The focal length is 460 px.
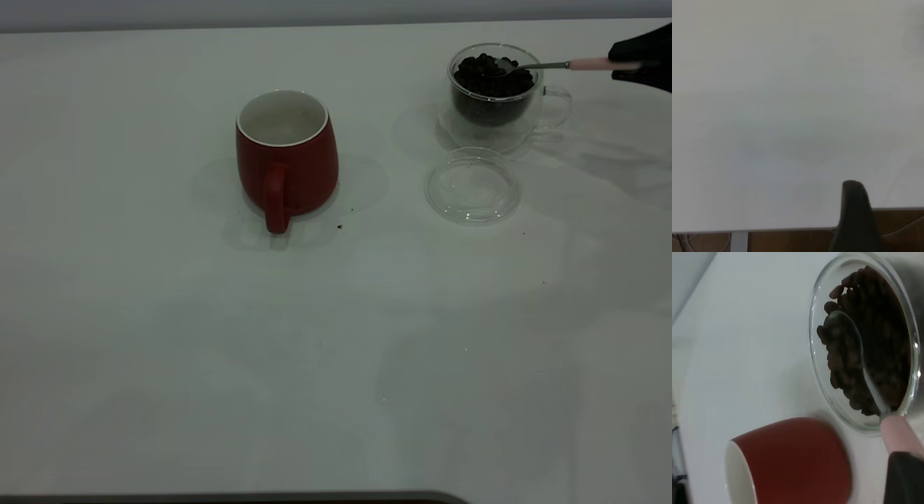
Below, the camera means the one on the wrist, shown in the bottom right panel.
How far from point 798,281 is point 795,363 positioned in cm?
8.0

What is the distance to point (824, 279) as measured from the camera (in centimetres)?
23.5

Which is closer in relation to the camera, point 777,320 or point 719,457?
point 777,320

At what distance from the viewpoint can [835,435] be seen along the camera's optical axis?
394 millimetres

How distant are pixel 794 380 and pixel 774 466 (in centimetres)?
11.8

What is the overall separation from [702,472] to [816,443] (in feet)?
1.70

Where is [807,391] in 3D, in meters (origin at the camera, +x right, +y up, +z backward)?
(0.009, -0.013, -0.434)

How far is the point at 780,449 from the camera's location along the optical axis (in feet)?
1.20

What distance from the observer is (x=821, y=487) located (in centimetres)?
36.8

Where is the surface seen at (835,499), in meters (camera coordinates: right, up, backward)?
(0.029, -0.097, -0.378)

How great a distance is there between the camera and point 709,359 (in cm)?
69.9

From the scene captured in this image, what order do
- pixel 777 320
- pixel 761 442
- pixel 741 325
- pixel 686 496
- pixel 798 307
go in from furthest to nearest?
pixel 686 496, pixel 741 325, pixel 777 320, pixel 798 307, pixel 761 442

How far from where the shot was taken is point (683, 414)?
2.989ft

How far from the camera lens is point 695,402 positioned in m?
0.81

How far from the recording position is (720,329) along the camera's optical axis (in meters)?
0.63

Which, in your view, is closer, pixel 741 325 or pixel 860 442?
pixel 860 442

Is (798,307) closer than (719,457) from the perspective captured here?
Yes

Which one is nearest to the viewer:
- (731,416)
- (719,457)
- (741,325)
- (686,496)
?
(741,325)

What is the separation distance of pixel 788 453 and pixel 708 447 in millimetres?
448

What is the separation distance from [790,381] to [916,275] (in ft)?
0.90

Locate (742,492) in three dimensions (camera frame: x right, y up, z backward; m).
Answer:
(-0.050, -0.101, -0.411)

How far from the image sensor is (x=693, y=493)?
0.95 metres

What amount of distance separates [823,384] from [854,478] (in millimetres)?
159
